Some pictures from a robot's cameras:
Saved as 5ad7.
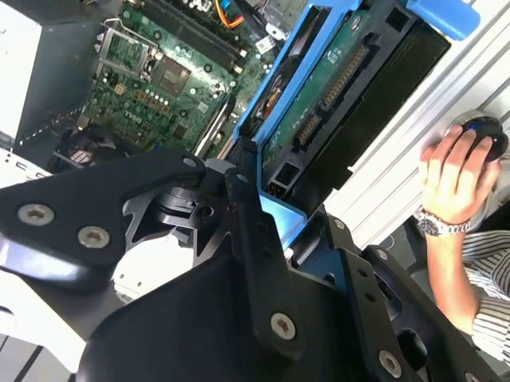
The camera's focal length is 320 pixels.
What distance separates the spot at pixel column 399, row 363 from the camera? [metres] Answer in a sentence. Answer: The spot at pixel column 399, row 363 has a depth from the camera of 0.069 m.
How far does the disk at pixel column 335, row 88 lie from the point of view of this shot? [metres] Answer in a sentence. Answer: The disk at pixel column 335, row 88 is at a depth of 0.113 m.
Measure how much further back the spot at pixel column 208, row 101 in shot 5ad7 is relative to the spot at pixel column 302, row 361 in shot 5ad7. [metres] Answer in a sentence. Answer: Behind the spot at pixel column 302, row 361 in shot 5ad7, at a greater camera distance, sits the spot at pixel column 208, row 101 in shot 5ad7, by 0.381 m.
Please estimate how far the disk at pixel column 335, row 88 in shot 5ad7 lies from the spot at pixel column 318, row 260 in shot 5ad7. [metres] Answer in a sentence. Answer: The direct distance between the disk at pixel column 335, row 88 in shot 5ad7 and the spot at pixel column 318, row 260 in shot 5ad7 works out to 0.062 m.
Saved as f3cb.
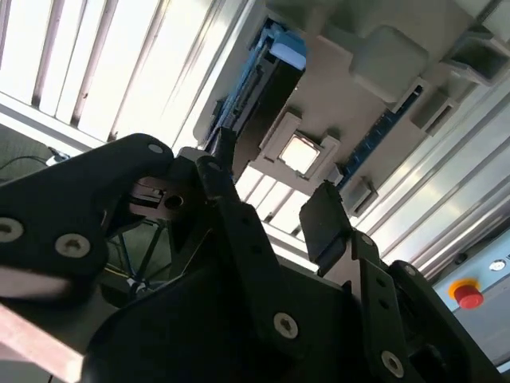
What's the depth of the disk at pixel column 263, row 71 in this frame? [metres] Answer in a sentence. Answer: The disk at pixel column 263, row 71 is at a depth of 0.151 m.
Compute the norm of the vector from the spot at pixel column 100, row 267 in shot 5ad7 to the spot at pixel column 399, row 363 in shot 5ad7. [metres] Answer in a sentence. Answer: Measured in 3D, the distance from the spot at pixel column 100, row 267 in shot 5ad7 to the spot at pixel column 399, row 363 in shot 5ad7 is 0.067 m.
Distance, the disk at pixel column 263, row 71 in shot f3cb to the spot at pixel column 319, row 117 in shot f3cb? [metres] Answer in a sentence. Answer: The real-world distance between the disk at pixel column 263, row 71 in shot f3cb and the spot at pixel column 319, row 117 in shot f3cb is approximately 0.172 m.
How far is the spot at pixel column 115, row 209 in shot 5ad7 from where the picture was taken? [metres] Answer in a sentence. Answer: The spot at pixel column 115, row 209 in shot 5ad7 sits 0.077 m from the camera.
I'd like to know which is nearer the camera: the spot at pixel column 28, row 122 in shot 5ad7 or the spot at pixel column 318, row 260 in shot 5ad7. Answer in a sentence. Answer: Measured from the camera, the closer of the spot at pixel column 28, row 122 in shot 5ad7 and the spot at pixel column 318, row 260 in shot 5ad7 is the spot at pixel column 318, row 260 in shot 5ad7.
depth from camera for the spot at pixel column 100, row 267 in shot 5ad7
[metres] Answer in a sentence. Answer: The distance from the camera to the spot at pixel column 100, row 267 in shot 5ad7 is 0.063 m.
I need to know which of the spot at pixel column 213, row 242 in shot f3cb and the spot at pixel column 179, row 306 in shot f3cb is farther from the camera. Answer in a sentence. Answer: Between the spot at pixel column 179, row 306 in shot f3cb and the spot at pixel column 213, row 242 in shot f3cb, the one that lies farther from the camera is the spot at pixel column 213, row 242 in shot f3cb.
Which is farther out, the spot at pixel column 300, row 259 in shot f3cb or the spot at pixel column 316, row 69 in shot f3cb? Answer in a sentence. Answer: From the camera's viewpoint, the farther of the spot at pixel column 300, row 259 in shot f3cb and the spot at pixel column 316, row 69 in shot f3cb is the spot at pixel column 300, row 259 in shot f3cb.
